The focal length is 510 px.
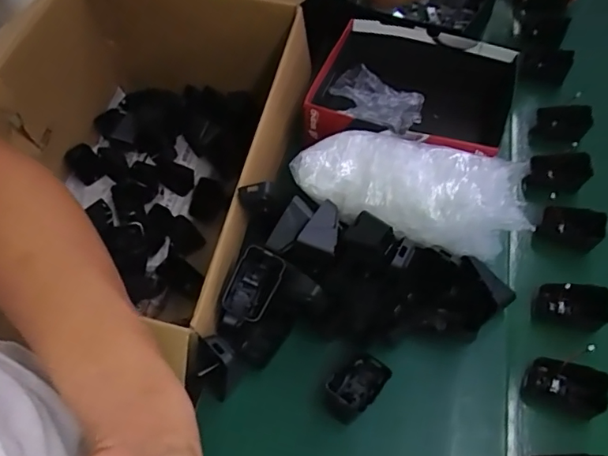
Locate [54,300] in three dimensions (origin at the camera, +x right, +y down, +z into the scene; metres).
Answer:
(-0.141, 0.041, 0.290)

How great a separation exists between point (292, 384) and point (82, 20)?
67.6 centimetres

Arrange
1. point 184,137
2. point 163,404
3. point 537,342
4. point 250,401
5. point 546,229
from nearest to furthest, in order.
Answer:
point 163,404
point 250,401
point 537,342
point 546,229
point 184,137

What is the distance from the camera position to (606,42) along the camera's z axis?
0.913 metres

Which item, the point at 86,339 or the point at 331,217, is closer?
the point at 86,339

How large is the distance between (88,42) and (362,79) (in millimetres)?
469

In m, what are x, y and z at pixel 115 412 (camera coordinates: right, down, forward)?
(-0.096, 0.094, 0.264)

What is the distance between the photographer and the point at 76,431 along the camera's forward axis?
31.3 centimetres

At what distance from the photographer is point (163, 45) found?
0.886 meters

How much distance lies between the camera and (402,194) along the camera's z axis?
537 millimetres

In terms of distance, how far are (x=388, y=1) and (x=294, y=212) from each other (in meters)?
0.506

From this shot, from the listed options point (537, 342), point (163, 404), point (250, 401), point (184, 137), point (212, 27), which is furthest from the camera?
point (184, 137)

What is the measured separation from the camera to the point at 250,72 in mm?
845

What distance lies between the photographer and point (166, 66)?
35.75 inches

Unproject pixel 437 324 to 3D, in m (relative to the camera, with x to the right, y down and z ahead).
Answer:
(0.140, 0.102, 0.543)

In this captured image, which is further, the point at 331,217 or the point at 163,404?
the point at 331,217

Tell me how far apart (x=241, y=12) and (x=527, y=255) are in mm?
538

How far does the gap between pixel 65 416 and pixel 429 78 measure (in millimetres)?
608

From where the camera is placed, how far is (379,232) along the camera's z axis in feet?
1.720

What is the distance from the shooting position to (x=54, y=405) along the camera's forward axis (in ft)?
1.027

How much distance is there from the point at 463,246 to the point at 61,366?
412 millimetres

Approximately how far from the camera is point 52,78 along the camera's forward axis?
0.858 meters

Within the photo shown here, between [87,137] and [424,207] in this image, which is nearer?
[424,207]
